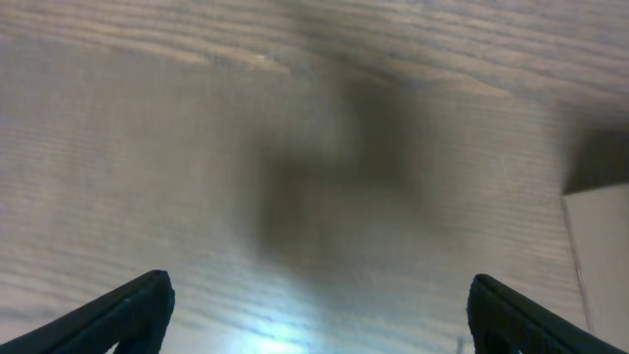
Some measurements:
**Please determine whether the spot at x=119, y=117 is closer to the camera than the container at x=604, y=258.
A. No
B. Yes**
A

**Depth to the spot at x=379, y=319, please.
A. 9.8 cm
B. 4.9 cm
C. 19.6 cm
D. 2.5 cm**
C

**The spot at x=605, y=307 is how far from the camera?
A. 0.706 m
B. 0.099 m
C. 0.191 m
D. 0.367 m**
C

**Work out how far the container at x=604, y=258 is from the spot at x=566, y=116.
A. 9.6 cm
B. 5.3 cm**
A

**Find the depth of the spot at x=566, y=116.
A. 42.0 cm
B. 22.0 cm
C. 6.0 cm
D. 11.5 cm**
B

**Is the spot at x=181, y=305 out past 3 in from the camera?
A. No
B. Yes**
B

